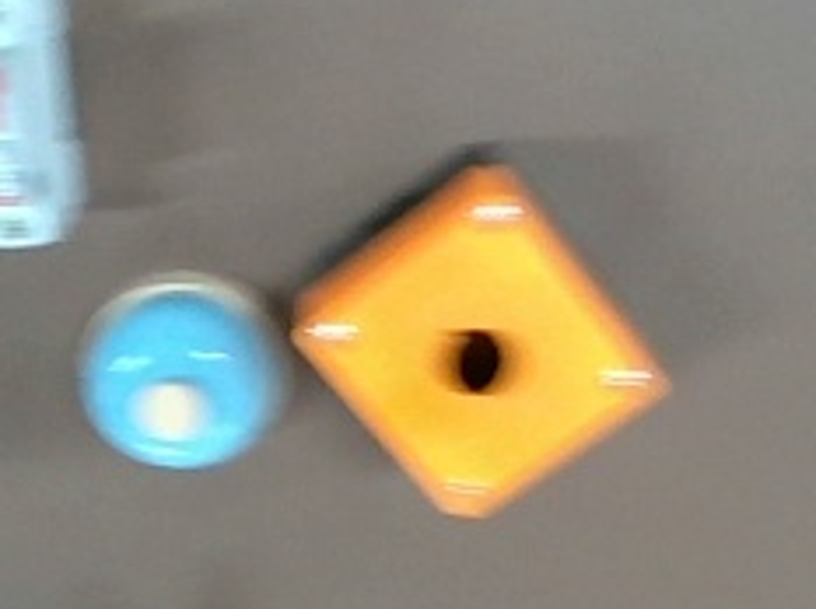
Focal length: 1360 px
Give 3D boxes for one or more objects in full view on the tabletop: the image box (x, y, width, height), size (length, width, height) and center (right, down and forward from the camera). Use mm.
- blue round object: [81, 273, 206, 196]; [62, 57, 39]; [-72, 18, 444] mm

